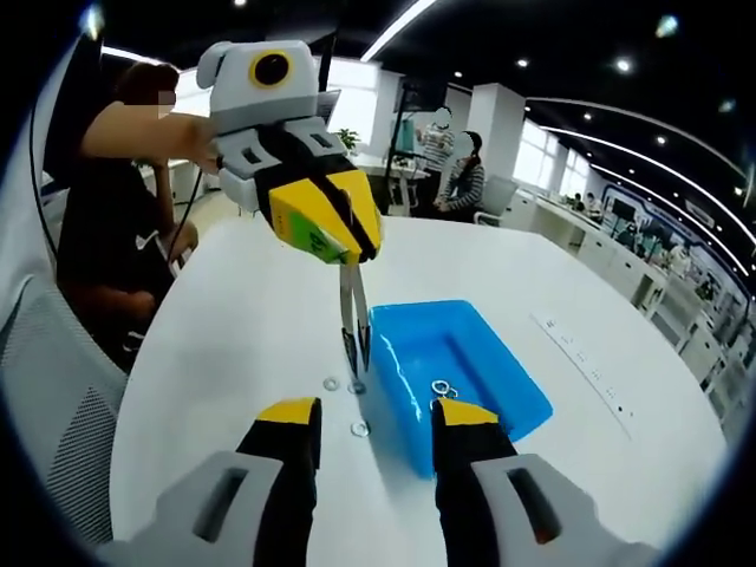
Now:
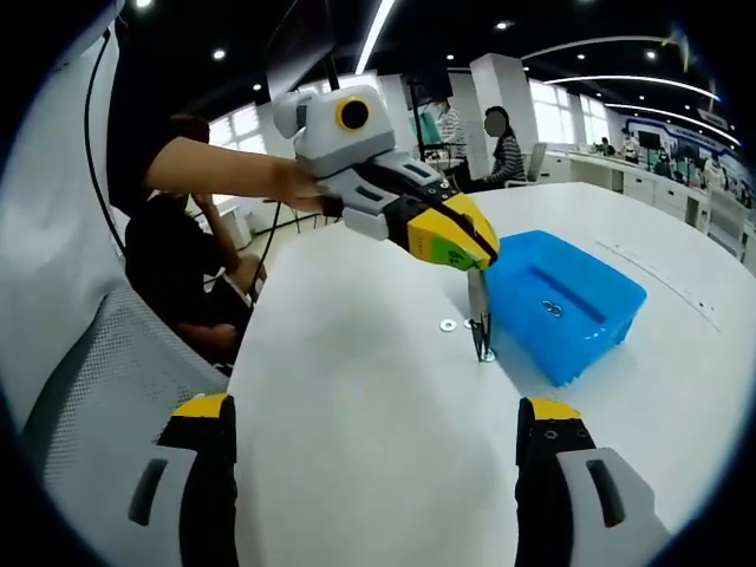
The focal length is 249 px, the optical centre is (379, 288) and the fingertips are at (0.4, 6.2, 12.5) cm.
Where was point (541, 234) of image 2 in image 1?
[465, 305]
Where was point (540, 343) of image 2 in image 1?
[418, 429]
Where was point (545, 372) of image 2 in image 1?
[415, 465]
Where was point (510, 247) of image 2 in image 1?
[428, 312]
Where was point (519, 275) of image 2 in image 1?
[430, 341]
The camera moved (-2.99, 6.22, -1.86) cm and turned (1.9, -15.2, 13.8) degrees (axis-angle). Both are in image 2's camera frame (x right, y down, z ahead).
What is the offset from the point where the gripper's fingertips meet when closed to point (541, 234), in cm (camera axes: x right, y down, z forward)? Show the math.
In image 1: (465, 305)
Lens distortion: too large to triangulate
Depth by eye ~ 25.6 cm
Right of the camera ~ 20.0 cm
Down from the camera ~ -6.6 cm
Offset = (right, down, depth) - fingertips = (20.0, -6.6, 25.6) - (0.4, 6.2, 12.5) = (19.6, -12.8, 13.1) cm
Would the fingertips close on that exact spot? no
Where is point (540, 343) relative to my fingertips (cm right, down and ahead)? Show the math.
In image 1: (418, 429)
Lens distortion: too large to triangulate
Depth by eye ~ 16.0 cm
Right of the camera ~ 12.4 cm
Down from the camera ~ 4.2 cm
Offset = (right, down, depth) - fingertips = (12.4, 4.2, 16.0) - (0.4, 6.2, 12.5) = (12.0, -2.0, 3.5) cm
Would the fingertips close on that exact spot? no
